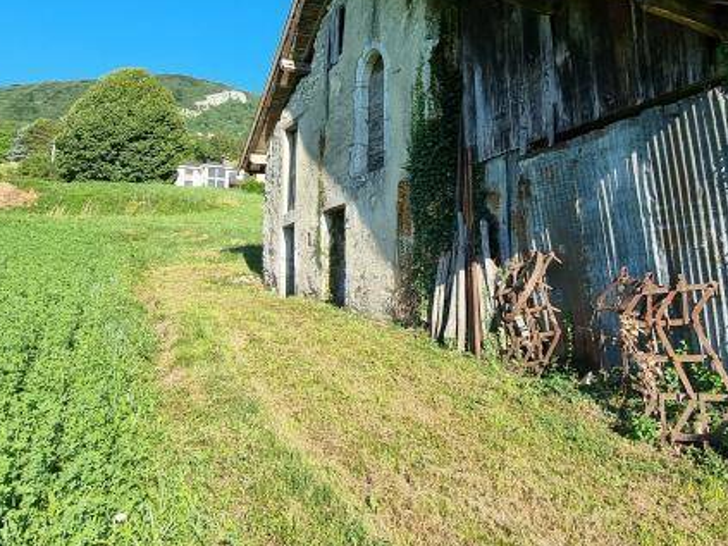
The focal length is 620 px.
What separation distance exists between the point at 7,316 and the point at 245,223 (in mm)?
23675

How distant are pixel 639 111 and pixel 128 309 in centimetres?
938

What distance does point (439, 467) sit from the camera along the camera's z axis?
17.6 feet

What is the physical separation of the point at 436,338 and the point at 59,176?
1817 inches

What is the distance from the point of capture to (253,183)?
186 feet

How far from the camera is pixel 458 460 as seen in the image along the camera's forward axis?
18.1ft

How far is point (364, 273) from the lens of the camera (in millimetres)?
12337

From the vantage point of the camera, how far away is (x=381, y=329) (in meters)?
10.8

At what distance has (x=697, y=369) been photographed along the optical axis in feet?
18.6

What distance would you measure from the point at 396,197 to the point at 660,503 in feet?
24.0

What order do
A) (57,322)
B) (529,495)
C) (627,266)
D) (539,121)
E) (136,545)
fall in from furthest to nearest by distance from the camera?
(57,322) → (539,121) → (627,266) → (529,495) → (136,545)

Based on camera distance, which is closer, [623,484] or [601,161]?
[623,484]

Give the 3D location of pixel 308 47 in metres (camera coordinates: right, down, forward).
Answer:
(-1.44, -6.10, 16.29)

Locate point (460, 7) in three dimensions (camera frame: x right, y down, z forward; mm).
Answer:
(1600, -4398, 9654)

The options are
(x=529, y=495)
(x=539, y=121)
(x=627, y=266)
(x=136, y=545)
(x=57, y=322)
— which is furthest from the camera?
(x=57, y=322)

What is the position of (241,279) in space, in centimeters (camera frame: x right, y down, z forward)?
(-346, 9, 1885)

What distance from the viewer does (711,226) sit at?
5.51 m

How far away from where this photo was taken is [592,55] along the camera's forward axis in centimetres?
691

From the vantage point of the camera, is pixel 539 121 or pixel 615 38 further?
pixel 539 121

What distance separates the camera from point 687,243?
18.9 ft

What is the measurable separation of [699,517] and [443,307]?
18.1ft

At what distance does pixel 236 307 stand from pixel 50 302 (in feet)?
10.4

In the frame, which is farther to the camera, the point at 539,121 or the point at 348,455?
the point at 539,121
